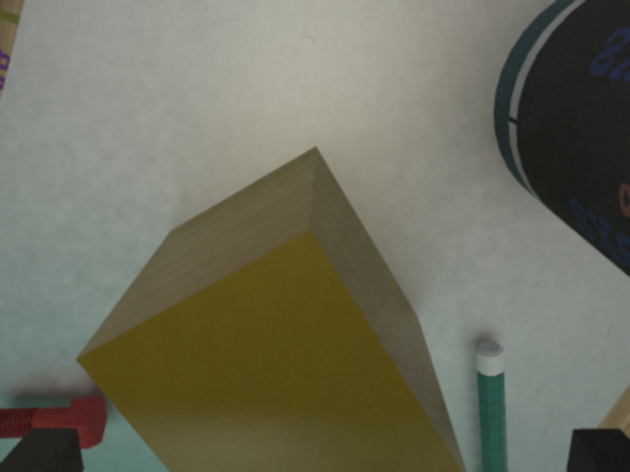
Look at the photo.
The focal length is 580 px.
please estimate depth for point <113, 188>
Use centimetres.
17.2 cm.
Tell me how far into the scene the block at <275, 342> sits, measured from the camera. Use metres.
0.107 m.
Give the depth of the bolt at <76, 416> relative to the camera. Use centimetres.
18.5 cm.
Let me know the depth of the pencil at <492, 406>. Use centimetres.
18.7 cm.
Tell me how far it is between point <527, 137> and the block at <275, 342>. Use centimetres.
7.6 cm.
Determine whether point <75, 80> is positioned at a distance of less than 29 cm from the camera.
Yep.
